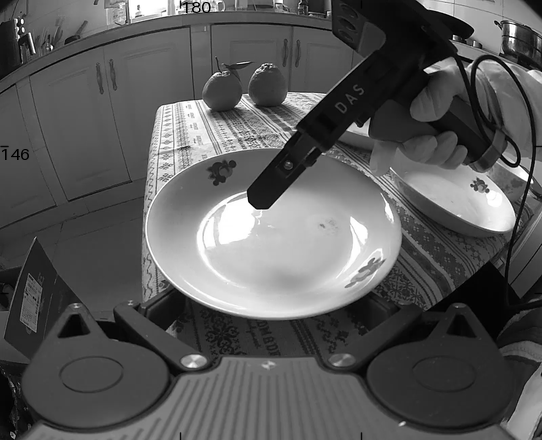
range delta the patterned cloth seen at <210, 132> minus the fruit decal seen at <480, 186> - 11.3 cm
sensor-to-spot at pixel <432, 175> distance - 27.8 cm
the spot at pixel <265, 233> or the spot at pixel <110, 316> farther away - the spot at pixel <265, 233>
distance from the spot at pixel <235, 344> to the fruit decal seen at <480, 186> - 34.4 cm
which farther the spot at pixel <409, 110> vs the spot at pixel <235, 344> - the spot at pixel <409, 110>
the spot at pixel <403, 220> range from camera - 21.6 cm
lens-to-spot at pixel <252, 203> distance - 15.9 cm
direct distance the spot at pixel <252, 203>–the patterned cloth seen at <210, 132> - 25.0 cm
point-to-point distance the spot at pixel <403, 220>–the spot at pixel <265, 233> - 13.4 cm
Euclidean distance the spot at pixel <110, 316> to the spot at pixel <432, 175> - 35.8 cm
